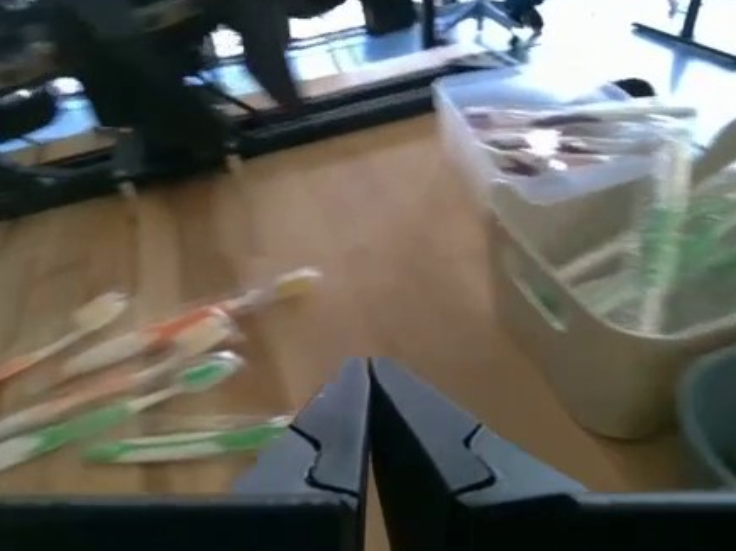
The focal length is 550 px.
Where along the depth axis is pixel (637, 34), counting from the camera?
[1] 5.857 meters
[2] 1.532 meters
[3] 2.995 meters
[3]
Which one is closer up, pixel (557, 16) or pixel (43, 321)?
[1] pixel (43, 321)
[2] pixel (557, 16)
[1]
Seen from the camera, which is farther off, pixel (90, 19) or pixel (476, 117)?
[1] pixel (476, 117)
[2] pixel (90, 19)
[1]
